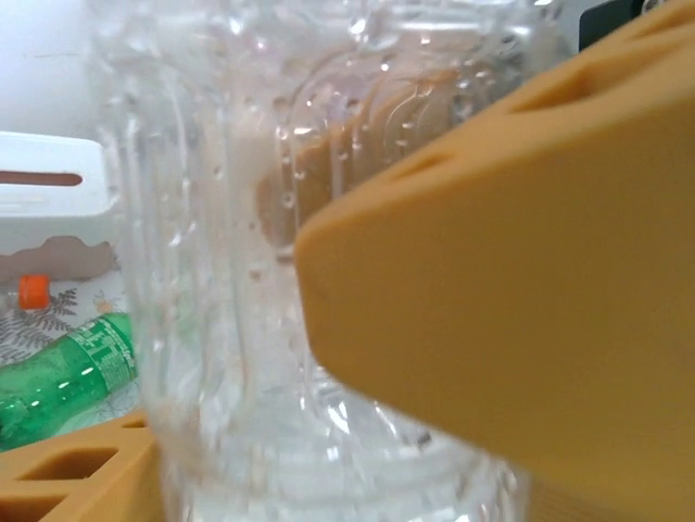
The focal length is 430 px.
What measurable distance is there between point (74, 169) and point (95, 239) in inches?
3.18

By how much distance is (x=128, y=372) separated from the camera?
34.2 cm

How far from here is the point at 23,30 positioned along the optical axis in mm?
445

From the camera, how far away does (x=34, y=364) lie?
30.8cm

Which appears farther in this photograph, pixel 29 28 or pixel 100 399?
pixel 29 28

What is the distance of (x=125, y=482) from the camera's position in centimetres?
6.4

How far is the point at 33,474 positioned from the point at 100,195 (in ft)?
1.296

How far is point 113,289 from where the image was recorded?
43.6cm

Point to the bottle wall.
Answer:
(217, 272)

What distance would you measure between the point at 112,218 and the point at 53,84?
230 millimetres

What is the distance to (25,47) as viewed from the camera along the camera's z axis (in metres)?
0.456

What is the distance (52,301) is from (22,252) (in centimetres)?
5.6

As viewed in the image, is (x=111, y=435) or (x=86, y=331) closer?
(x=111, y=435)

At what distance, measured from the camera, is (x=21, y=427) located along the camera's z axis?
29.0 cm

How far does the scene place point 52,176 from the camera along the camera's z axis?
0.404 metres

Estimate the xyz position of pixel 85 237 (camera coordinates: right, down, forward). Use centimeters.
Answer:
(-23.7, -2.2, 39.0)

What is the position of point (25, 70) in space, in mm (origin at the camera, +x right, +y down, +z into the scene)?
(-349, -210, 466)

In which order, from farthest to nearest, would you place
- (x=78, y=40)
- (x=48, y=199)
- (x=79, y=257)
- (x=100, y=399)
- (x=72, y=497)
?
(x=78, y=40) → (x=79, y=257) → (x=48, y=199) → (x=100, y=399) → (x=72, y=497)
